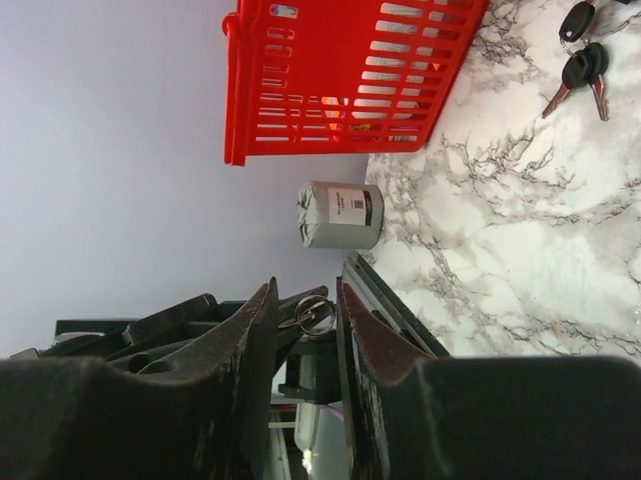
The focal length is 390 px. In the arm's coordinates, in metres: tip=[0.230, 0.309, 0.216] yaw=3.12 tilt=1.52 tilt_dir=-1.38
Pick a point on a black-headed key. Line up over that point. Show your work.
Black-headed key: pixel (595, 50)
Going straight down, the gripper lands: right of the image
Offset right in the image ≈ 0.020 m (as if seen from straight overhead; perspective puts the point's pixel left of the landing spot)
Offset up in the image ≈ 0.176 m
Image right, in the arm's axes = (cos(yaw), sin(yaw)) = (cos(3.12), sin(3.12)) = (-1.000, 0.022)
Image up, in the arm's axes = (-sin(yaw), cos(yaw)) = (-0.022, -1.000)
Move = offset right × image right + offset up × image up = 0.020 × (-1.000, 0.022) + 0.176 × (-0.022, -1.000) = (-0.024, -0.176) m
Target = tip + move = (0.230, 0.309) + (-0.024, -0.176) = (0.206, 0.133) m
Distance to move = √((-0.024)² + (-0.176)²) = 0.178 m
Lined up already (within 0.02 m)? 0.178 ≥ 0.02, so no
